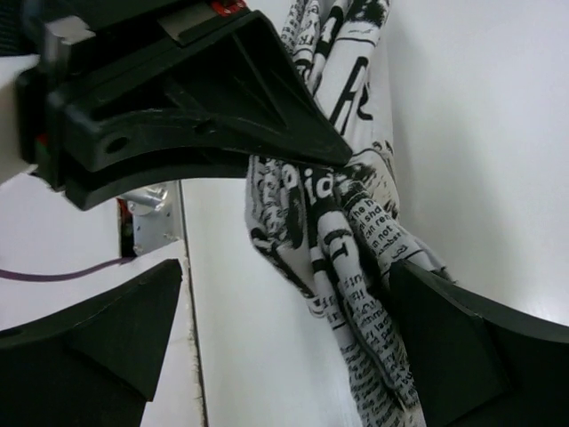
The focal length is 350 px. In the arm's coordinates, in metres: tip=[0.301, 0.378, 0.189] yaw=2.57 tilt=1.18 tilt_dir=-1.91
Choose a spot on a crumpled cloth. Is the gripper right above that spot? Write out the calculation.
Crumpled cloth: pixel (346, 240)
Going straight down, the gripper lands at: (284, 268)
Offset right in the image ≈ 0.027 m
Offset up in the image ≈ 0.010 m
Image right, in the arm's axes = (cos(yaw), sin(yaw)) = (cos(2.57), sin(2.57)) = (-0.841, 0.541)
Image up, in the arm's axes = (-sin(yaw), cos(yaw)) = (-0.541, -0.841)
Move = offset right × image right + offset up × image up = 0.027 × (-0.841, 0.541) + 0.010 × (-0.541, -0.841) = (-0.028, 0.006) m
Goal = tip + move = (0.301, 0.378) + (-0.028, 0.006) = (0.273, 0.384) m
Length of the move = √((-0.028)² + 0.006²) = 0.029 m
Lined up (within 0.02 m)? 0.029 ≥ 0.02, so no
